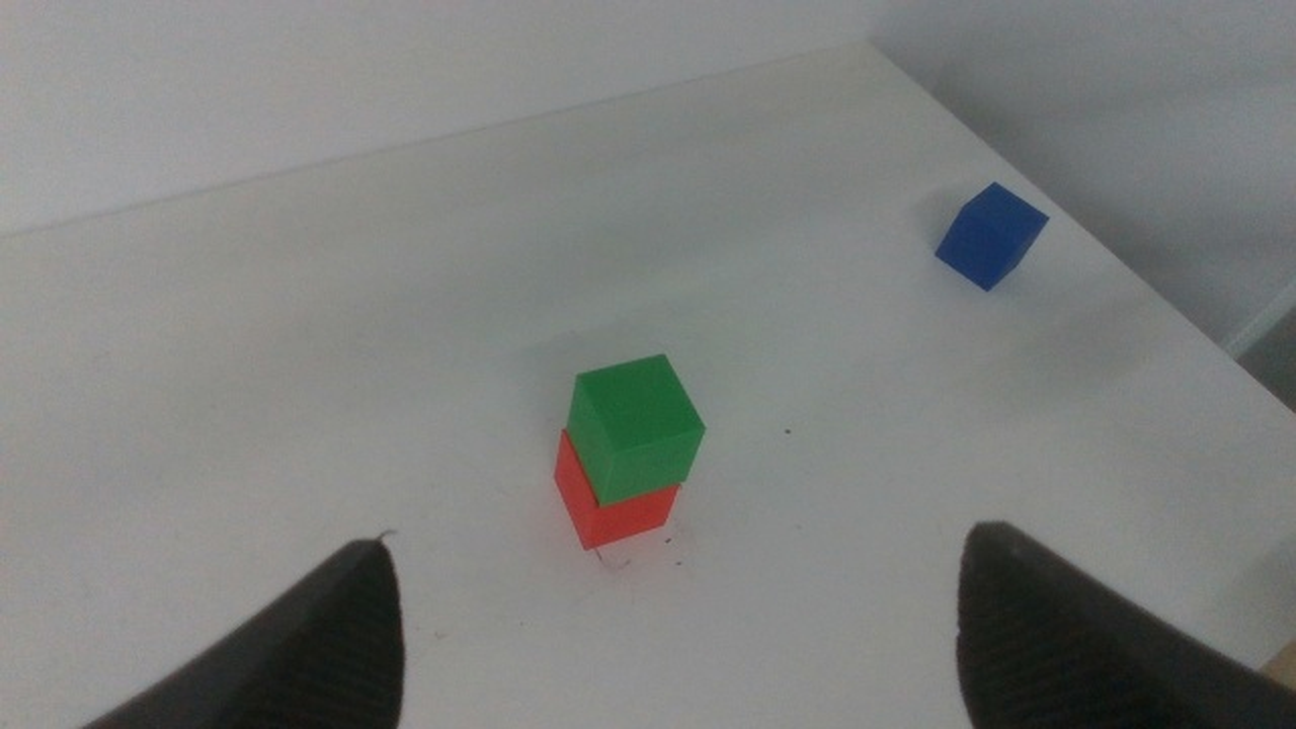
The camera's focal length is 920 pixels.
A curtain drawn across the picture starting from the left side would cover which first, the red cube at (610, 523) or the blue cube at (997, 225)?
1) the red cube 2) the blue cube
1
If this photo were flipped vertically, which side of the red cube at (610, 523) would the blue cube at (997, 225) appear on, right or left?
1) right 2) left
1
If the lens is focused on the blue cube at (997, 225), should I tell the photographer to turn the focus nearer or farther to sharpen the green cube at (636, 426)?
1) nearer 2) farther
1
